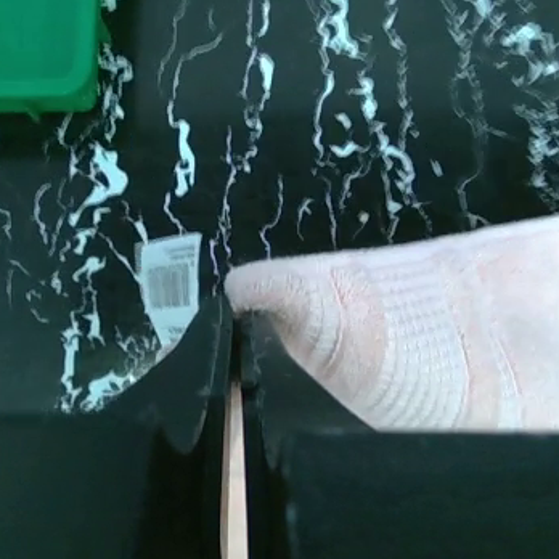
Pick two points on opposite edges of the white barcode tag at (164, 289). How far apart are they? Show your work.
Physical size ≈ 3.8 cm
Endpoints: (140, 289), (198, 289)
Size in the image = 198 − 140 = 58 px
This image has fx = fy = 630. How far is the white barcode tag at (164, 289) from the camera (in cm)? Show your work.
Distance = focal length × physical size ÷ size in the image = 630 × 3.8 ÷ 58 = 41.3 cm
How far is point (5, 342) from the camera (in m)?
0.404
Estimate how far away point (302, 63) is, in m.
0.435
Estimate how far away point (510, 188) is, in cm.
41.1
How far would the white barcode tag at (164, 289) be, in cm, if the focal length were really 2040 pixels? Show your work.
Distance = focal length × physical size ÷ size in the image = 2040 × 3.8 ÷ 58 = 133.7 cm
